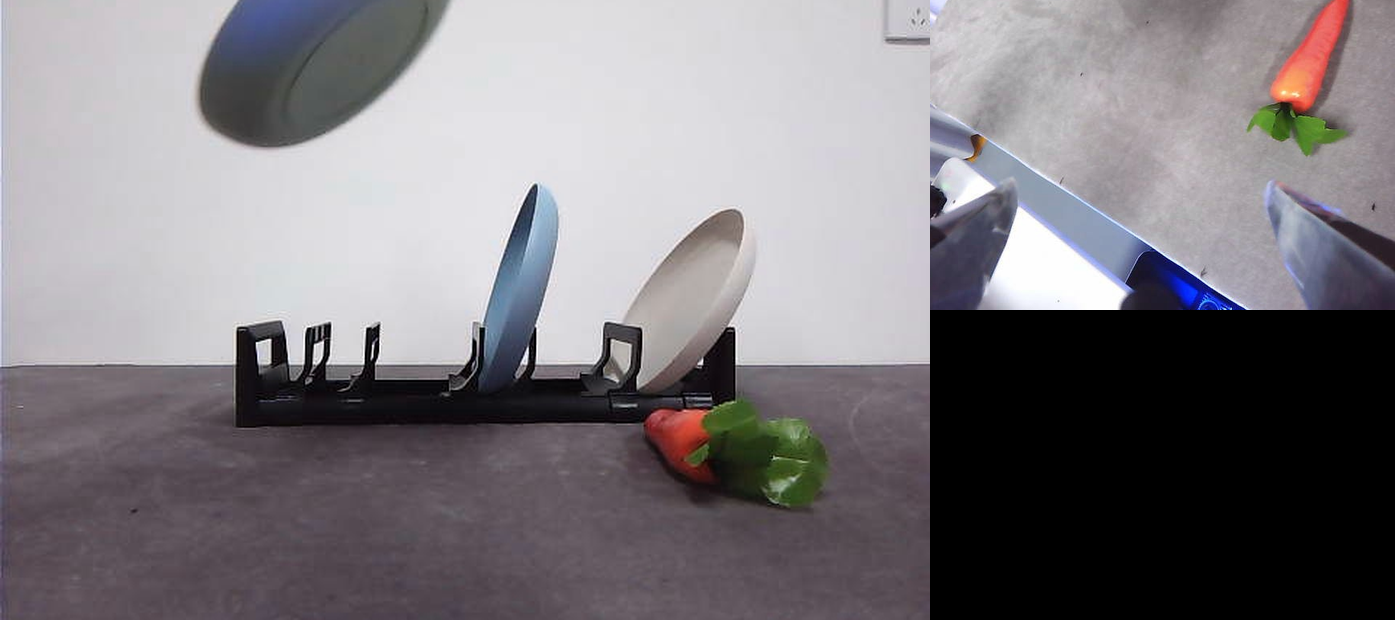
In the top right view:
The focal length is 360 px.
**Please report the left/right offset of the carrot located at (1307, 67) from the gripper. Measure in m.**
right by 0.155

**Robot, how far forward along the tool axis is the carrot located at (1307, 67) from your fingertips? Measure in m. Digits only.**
0.226

